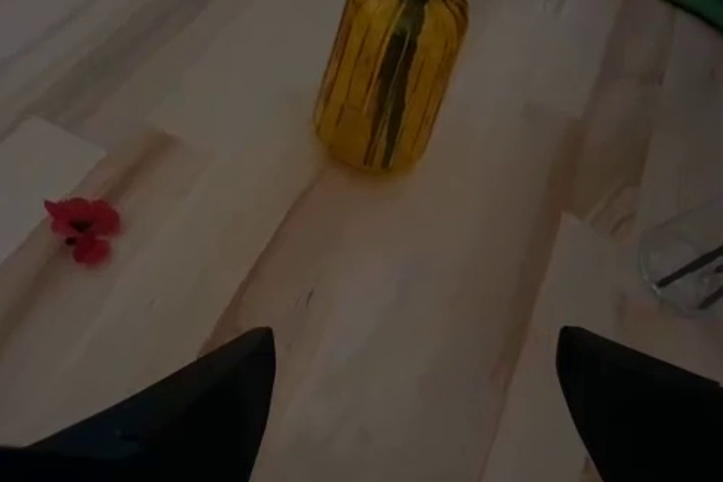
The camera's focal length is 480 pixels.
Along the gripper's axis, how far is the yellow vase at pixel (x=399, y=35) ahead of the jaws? 13.0 cm
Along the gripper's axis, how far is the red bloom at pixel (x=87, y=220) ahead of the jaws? 11.7 cm
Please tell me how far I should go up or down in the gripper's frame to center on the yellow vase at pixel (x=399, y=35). up by 8.0 cm
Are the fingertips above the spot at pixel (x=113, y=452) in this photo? yes
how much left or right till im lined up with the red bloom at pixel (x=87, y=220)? left by 14.5 cm
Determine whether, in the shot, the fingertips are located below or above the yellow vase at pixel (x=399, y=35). below
